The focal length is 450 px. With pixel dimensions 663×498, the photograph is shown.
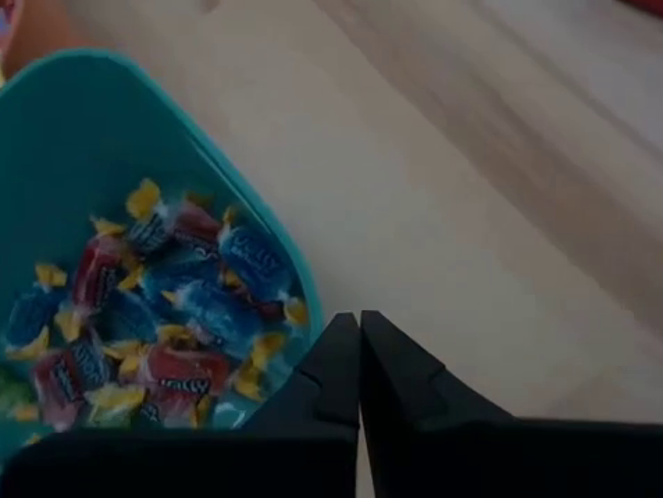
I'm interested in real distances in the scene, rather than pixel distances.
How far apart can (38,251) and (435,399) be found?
0.176 metres

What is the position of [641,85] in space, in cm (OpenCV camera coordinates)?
(12.1, -6.4, 18.3)

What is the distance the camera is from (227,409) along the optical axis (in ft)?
0.541

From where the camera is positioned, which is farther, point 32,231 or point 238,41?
point 238,41

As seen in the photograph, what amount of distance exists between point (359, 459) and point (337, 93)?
15.7cm

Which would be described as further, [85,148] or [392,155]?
[392,155]

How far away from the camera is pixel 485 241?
0.589 feet

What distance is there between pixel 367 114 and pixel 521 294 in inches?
3.95

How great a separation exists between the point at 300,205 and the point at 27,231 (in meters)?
0.112

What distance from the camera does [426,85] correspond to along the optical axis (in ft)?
0.666

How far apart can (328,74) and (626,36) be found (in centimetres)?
12.4

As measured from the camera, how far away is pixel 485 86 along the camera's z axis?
0.646 ft

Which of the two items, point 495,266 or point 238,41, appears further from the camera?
point 238,41

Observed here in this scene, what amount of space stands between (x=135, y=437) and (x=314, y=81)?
0.205 meters

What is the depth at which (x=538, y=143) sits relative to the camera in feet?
0.608

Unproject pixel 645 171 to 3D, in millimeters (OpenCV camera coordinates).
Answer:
(117, -29, 174)

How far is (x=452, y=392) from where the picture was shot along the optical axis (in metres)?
0.066

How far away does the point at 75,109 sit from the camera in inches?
5.99

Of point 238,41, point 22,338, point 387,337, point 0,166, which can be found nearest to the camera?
point 387,337

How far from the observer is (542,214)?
0.178 metres

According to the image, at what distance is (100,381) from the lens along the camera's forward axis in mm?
173

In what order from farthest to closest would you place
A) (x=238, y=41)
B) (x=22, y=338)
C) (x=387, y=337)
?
(x=238, y=41) → (x=22, y=338) → (x=387, y=337)

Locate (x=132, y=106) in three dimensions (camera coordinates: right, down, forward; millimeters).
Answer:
(-69, -49, 152)
